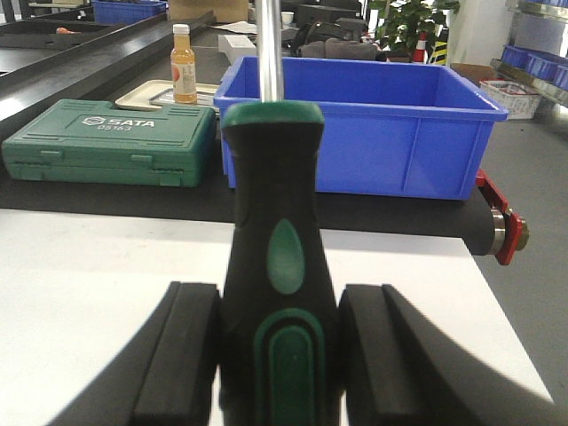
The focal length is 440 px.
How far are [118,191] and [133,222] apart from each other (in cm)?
7.4

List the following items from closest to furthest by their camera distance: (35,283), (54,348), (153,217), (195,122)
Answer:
(54,348) < (35,283) < (153,217) < (195,122)

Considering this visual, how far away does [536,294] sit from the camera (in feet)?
5.854

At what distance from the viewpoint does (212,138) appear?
92.1 centimetres

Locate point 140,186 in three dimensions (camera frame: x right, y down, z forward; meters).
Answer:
(-0.259, -0.021, 0.800)

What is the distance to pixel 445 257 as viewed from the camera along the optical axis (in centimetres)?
70.8

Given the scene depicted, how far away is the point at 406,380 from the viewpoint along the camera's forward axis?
8.1 centimetres

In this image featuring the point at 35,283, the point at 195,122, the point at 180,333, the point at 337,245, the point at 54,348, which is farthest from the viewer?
the point at 195,122

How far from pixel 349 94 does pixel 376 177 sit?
32.5 cm

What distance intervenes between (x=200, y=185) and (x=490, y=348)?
1.732 feet

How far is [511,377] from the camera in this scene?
50.8cm

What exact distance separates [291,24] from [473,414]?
2709mm

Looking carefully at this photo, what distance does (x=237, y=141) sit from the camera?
3.83 inches

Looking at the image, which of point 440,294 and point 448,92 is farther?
point 448,92

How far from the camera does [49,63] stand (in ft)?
4.756

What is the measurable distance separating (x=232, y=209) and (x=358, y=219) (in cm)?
22.2

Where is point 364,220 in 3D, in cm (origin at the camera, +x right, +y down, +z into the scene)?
(14.1, 3.8, 77.1)

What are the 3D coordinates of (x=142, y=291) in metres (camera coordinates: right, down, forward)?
(-0.195, 0.129, 0.611)

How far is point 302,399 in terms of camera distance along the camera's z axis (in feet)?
0.310

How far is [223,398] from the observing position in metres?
0.100

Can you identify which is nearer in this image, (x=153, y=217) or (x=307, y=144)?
(x=307, y=144)

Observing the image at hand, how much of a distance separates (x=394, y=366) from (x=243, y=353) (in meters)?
0.031

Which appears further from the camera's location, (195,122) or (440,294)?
(195,122)
